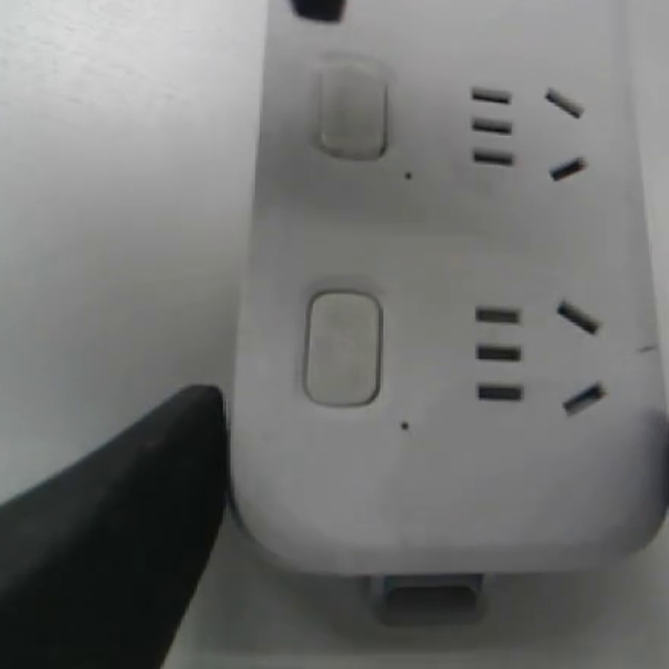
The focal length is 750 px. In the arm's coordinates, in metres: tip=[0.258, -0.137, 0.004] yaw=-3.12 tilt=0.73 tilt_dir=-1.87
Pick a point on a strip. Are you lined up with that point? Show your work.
Strip: pixel (451, 243)
Going straight down, the gripper lands at: (458, 470)
Error right in the image ≈ -0.002 m
Error up in the image ≈ 0.036 m
Image right, in the arm's axes = (cos(yaw), sin(yaw)) = (cos(-3.12), sin(-3.12)) = (-1.000, -0.022)
Image up, in the arm's axes = (-sin(yaw), cos(yaw)) = (0.022, -1.000)
Move = error right · image right + error up · image up = -0.002 · (-1.000, -0.022) + 0.036 · (0.022, -1.000) = (0.003, -0.036) m
Target = tip + move = (0.258, -0.137) + (0.003, -0.036) = (0.261, -0.173) m
Distance to move = √(0.003² + (-0.036)²) = 0.036 m
Lined up (within 0.02 m)? 0.036 ≥ 0.02, so no
